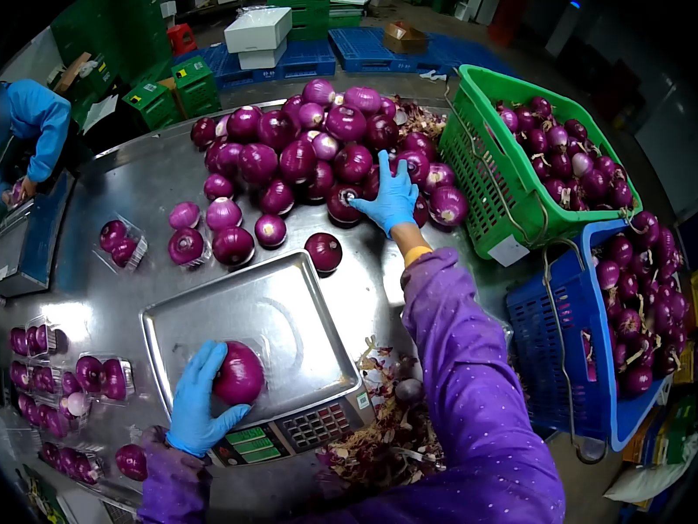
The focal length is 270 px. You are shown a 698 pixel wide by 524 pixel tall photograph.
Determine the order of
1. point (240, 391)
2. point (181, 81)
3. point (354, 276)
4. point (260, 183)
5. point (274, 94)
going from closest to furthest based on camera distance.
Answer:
point (240, 391) → point (260, 183) → point (354, 276) → point (181, 81) → point (274, 94)

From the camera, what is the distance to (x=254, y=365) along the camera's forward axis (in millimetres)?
331

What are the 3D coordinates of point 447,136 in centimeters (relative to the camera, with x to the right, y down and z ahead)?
(25.7, -32.7, 61.4)

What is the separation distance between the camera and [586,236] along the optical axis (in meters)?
0.308

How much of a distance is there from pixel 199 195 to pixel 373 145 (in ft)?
1.448

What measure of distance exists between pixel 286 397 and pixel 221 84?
2716 millimetres

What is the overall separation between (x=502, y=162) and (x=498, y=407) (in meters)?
0.416

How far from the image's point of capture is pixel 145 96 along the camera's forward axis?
100.4 centimetres

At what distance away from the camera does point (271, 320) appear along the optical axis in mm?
409

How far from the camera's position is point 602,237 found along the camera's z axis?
40.6cm

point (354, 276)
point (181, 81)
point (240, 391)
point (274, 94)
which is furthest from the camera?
point (274, 94)

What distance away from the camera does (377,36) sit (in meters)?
2.380

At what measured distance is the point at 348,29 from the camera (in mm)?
2365

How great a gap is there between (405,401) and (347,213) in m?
0.407

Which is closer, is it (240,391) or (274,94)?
(240,391)

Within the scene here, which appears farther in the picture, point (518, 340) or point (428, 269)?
point (518, 340)

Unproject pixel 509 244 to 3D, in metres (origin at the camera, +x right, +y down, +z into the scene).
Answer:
(0.308, -0.032, 0.452)

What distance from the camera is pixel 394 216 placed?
0.449 metres

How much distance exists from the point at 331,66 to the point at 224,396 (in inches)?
102.98

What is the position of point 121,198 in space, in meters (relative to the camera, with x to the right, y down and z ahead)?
(-0.702, -0.190, 0.589)

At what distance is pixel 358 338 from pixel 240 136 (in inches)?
20.29

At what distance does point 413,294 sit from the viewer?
365 millimetres

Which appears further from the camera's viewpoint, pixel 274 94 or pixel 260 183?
pixel 274 94
